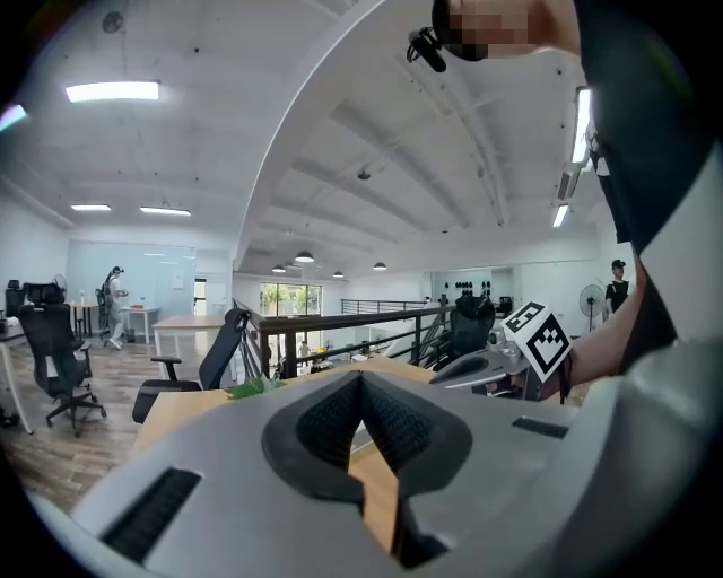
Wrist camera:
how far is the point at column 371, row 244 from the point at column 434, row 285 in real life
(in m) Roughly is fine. 2.86 metres
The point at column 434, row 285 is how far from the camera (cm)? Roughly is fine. 587 centimetres
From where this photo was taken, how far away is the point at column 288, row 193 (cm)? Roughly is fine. 373 centimetres
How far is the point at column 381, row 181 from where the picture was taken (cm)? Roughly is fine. 348 centimetres
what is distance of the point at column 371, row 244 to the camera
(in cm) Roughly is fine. 660 centimetres
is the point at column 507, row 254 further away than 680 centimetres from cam no
